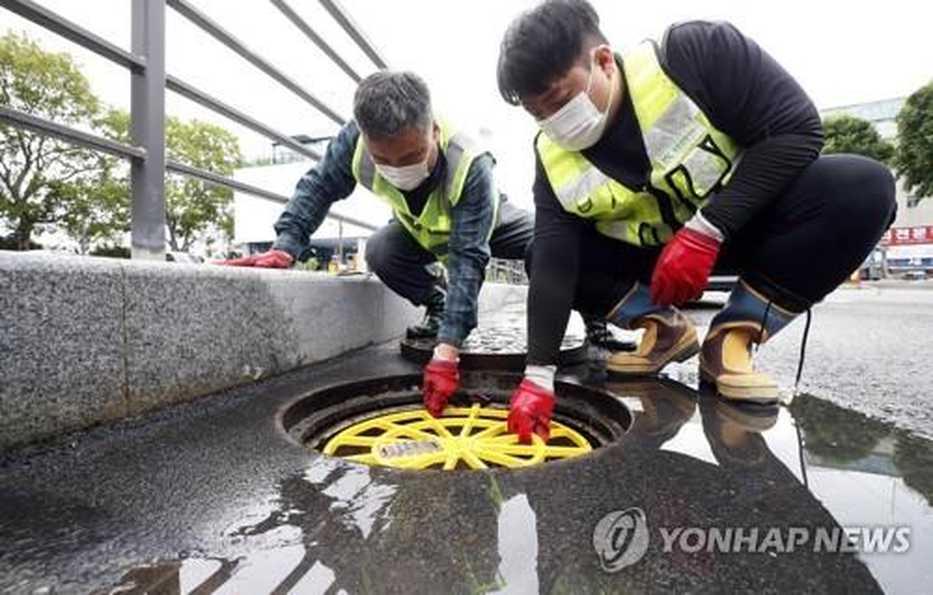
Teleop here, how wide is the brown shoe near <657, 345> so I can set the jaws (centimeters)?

13 cm

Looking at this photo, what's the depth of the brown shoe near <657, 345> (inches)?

60 in

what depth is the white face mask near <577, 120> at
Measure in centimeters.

117 cm

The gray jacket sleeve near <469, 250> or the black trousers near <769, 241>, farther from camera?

the gray jacket sleeve

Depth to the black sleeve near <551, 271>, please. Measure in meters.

1.32 m

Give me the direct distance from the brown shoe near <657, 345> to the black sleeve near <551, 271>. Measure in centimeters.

39 cm

